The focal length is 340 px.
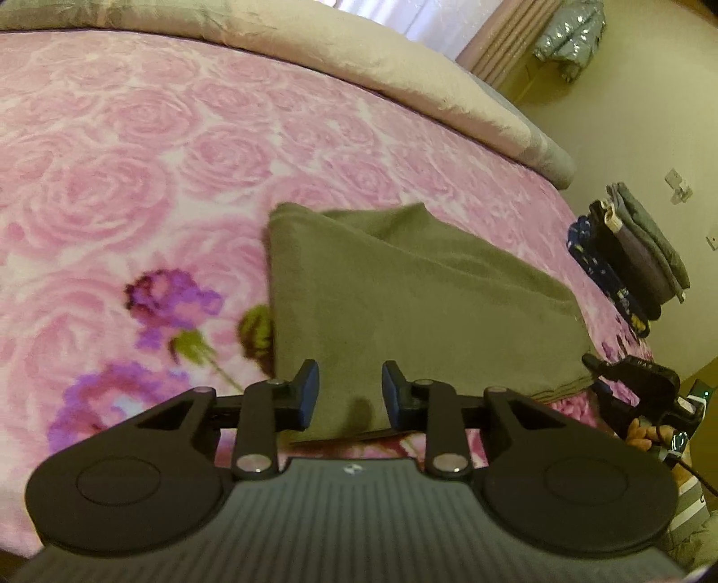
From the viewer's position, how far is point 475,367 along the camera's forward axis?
10.11 inches

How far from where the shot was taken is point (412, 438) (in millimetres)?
199

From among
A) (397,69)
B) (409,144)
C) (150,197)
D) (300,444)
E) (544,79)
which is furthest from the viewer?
(544,79)

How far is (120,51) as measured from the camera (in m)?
0.34

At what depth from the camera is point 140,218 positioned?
0.668 feet

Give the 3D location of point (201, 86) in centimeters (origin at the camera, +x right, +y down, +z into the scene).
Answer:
(-20.5, -27.3, 36.4)

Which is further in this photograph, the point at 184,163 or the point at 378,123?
the point at 378,123

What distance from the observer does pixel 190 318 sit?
0.598 feet

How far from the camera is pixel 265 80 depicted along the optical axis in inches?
18.04

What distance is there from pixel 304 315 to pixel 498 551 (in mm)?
171

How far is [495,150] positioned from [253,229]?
34.60 inches

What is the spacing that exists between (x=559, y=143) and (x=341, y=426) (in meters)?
2.28

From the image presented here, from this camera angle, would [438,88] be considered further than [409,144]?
Yes

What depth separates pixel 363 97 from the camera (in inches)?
23.19

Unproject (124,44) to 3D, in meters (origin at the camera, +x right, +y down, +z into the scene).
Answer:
(-0.396, -0.421, 0.359)

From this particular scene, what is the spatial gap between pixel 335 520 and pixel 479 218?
1.598 feet

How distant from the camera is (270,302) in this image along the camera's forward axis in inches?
8.56
